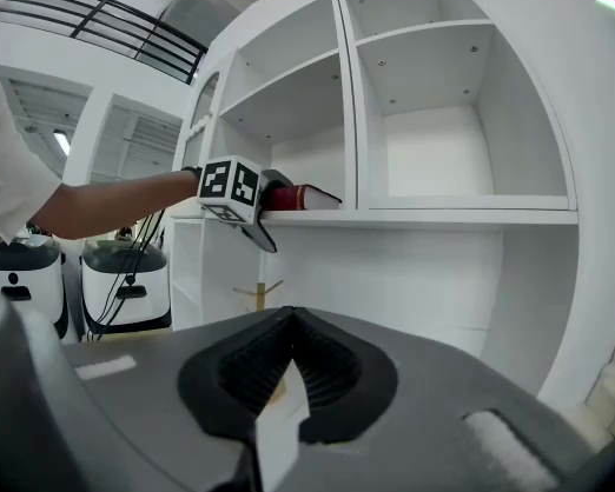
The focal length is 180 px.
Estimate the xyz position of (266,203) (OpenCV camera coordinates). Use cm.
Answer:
(-7.5, -8.0, 31.8)

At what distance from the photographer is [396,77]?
253mm

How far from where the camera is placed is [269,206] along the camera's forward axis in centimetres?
31.7

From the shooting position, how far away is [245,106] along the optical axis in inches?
14.80

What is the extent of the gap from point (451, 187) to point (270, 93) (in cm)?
48.4

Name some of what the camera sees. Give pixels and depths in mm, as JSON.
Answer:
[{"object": "book", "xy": [299, 199], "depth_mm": 275}, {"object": "shelf board", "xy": [423, 214], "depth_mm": 180}]

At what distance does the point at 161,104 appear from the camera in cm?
112.1

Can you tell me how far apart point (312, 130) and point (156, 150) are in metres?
3.219

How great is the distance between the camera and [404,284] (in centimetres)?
40.7

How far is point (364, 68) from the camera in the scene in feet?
0.751

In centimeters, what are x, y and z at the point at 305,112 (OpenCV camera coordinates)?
(0.0, -36.3, 40.7)

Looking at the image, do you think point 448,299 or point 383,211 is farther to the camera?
point 448,299

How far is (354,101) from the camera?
0.214 meters

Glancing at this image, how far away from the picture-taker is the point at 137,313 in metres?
0.735

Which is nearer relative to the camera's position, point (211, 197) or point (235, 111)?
point (211, 197)

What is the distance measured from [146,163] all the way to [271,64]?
3.804m

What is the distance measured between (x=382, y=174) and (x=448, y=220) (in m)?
0.189

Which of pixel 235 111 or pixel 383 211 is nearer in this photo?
pixel 383 211
